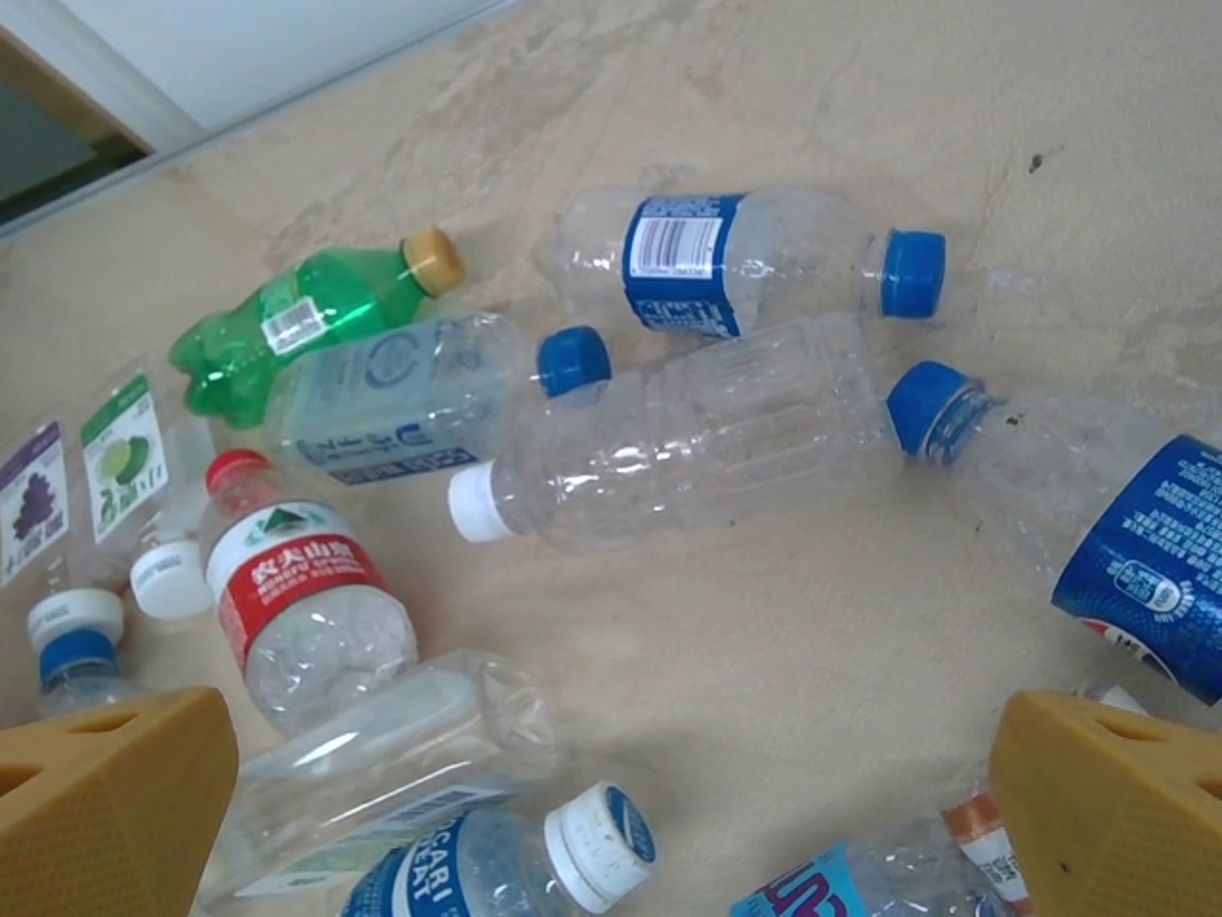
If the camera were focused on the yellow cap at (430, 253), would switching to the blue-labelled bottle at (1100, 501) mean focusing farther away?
no
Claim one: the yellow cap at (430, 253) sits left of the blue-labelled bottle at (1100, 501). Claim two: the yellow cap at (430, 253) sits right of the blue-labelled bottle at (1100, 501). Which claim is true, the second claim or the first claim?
the first claim
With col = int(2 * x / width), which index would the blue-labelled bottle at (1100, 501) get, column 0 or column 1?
column 1
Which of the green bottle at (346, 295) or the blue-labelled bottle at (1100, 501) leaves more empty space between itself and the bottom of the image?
the green bottle
